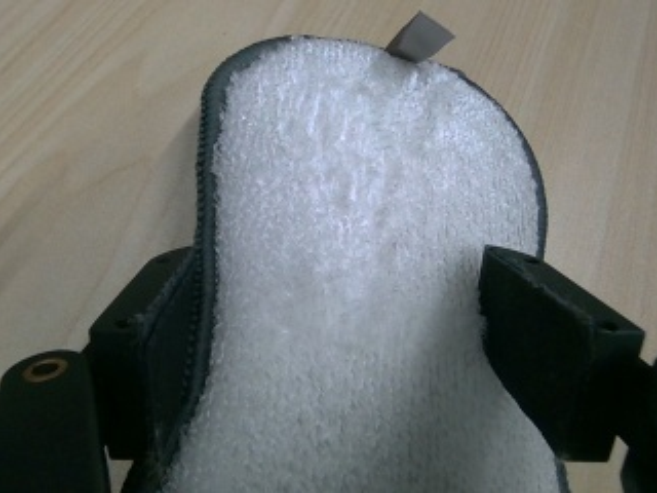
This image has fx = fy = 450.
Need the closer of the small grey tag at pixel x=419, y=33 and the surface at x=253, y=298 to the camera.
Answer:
The surface at x=253, y=298.
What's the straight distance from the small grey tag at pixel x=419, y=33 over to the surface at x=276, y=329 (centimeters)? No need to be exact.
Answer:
Approx. 8 cm.
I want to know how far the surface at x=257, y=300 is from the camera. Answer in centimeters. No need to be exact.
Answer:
Approx. 9 cm.
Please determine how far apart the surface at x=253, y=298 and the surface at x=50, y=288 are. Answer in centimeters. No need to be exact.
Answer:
Approx. 6 cm.
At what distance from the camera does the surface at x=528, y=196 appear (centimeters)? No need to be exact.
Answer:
Approx. 11 cm.
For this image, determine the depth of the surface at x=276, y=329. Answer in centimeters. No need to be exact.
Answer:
Approx. 9 cm.
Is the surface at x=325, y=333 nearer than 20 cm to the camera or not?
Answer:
Yep.
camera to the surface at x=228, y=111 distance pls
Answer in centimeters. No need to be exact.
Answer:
Approx. 10 cm.
